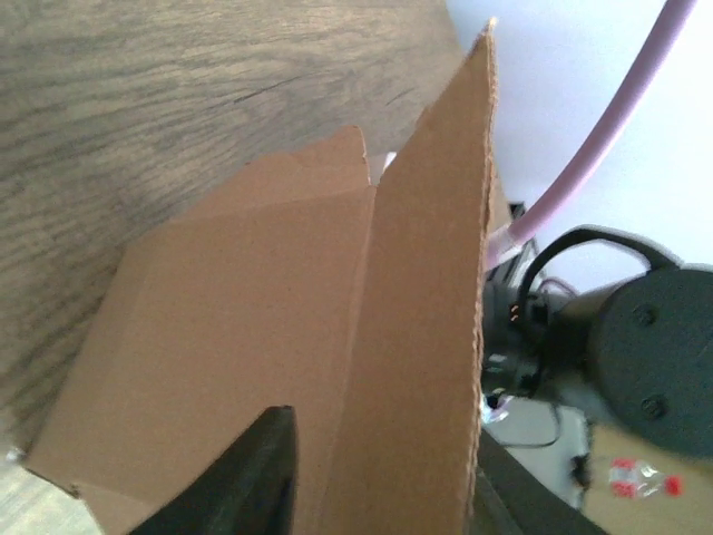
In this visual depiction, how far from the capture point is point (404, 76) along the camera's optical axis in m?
0.473

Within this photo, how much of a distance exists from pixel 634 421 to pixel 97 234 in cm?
24.1

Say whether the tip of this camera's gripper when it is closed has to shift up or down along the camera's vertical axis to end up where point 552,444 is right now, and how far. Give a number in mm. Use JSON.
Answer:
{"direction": "down", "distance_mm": 257}

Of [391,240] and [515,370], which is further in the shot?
[515,370]

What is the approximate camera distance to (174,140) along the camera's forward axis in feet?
0.841

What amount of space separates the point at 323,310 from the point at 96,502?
11.3 cm

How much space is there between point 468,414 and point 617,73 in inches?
25.68

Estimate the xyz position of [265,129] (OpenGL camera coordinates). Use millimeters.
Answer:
(-68, 101, -312)

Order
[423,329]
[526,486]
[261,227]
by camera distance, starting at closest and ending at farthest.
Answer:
1. [526,486]
2. [423,329]
3. [261,227]

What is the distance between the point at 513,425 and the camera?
2.003 feet

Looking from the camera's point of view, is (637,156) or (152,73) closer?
(152,73)

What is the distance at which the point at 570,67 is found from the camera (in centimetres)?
58.7

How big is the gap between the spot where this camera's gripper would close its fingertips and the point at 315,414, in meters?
0.019

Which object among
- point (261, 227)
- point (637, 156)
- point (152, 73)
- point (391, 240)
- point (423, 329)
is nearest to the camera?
point (423, 329)

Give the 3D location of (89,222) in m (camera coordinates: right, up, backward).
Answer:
(-0.136, 0.024, -0.216)

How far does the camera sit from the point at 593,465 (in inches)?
31.43

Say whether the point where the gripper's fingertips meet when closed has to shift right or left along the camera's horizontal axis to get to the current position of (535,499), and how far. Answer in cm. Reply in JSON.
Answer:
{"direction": "right", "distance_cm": 2.2}

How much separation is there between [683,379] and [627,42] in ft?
1.886

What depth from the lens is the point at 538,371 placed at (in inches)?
7.98

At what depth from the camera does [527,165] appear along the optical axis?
0.688m

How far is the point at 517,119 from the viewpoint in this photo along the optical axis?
65.7cm

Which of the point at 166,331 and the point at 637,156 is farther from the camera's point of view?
the point at 637,156

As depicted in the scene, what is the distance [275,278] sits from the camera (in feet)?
0.470

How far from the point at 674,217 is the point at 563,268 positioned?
18.2cm

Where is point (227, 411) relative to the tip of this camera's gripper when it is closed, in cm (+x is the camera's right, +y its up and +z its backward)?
(-4.0, -0.7, -3.5)

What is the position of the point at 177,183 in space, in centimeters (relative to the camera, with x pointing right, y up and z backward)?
(-10.8, 5.2, -25.5)

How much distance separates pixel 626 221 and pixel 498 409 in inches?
14.11
